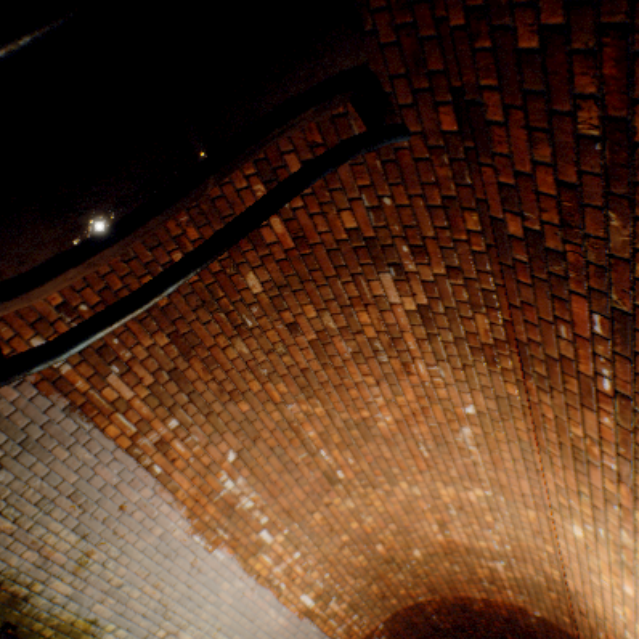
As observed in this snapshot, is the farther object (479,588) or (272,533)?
(479,588)

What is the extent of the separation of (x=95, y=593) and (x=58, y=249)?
13.3 ft

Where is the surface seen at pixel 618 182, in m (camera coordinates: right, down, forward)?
(1.03, -0.49, 1.89)

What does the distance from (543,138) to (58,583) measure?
4.86m

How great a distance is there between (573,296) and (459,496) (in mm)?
3857

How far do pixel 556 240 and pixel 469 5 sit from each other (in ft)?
3.47

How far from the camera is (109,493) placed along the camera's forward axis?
4.31 m

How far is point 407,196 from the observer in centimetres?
289

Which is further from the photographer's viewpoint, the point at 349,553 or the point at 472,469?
the point at 349,553

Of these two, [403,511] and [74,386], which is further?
[403,511]

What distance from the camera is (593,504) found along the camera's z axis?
4.05 m

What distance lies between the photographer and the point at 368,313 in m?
3.87

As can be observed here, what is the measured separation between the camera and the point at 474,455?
505 centimetres

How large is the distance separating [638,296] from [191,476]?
3808 millimetres

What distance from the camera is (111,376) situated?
12.4 feet

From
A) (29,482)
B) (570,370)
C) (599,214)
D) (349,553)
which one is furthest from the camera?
(349,553)

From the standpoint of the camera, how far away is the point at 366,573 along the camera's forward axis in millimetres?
7318

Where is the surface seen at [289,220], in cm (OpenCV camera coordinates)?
(-20, -65, 328)

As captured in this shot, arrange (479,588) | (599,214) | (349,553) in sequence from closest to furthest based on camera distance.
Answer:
(599,214)
(349,553)
(479,588)

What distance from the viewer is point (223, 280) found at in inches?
144

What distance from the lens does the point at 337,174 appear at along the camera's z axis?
115 inches

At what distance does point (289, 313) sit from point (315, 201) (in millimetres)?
1087

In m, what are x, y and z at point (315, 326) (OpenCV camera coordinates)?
(-0.05, 0.03, 4.06)
